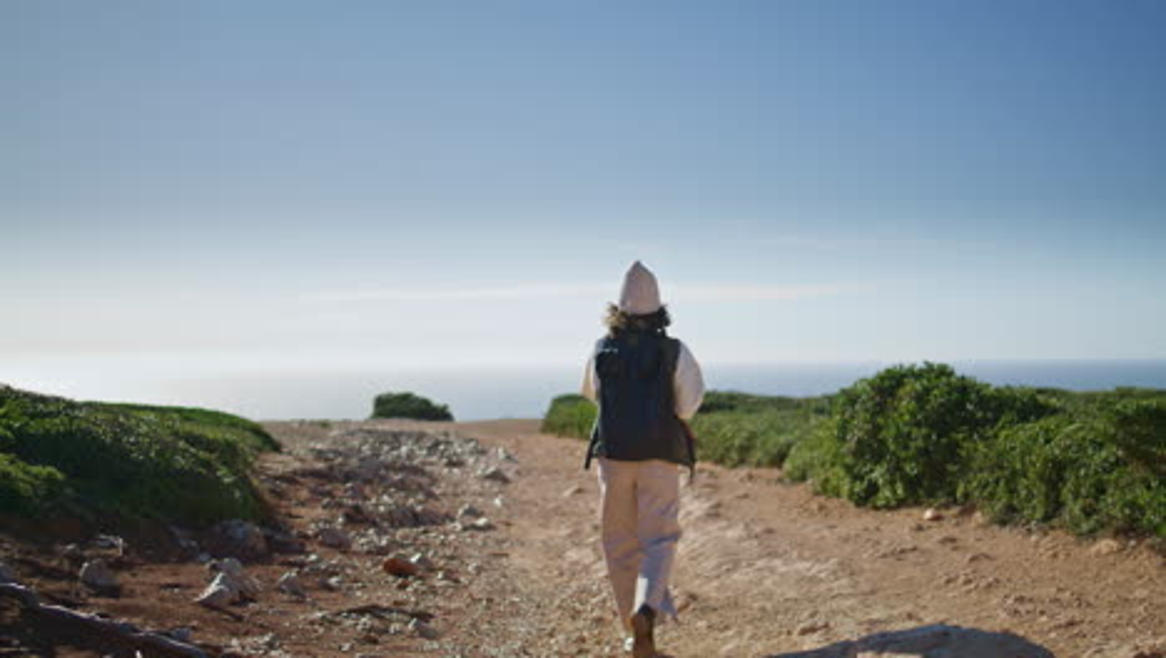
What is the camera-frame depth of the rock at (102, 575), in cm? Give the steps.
Opposite edges: (80, 567), (121, 591)
Actual size parallel to the image plane ≈ 30.0 cm
Size in pixels = √((121 − 80)² + (591 − 567)²) = 48 px
Focal length ≈ 930 px
Distance from the camera = focal length × actual size / size in pixels = 930 × 30.0 / 48 = 581.2 cm
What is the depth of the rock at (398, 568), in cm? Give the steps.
Opposite edges: (381, 567), (418, 567)
Actual size parallel to the image plane ≈ 33.8 cm
Size in pixels = 418 − 381 = 37 px
Distance from the camera = focal length × actual size / size in pixels = 930 × 33.8 / 37 = 849.6 cm
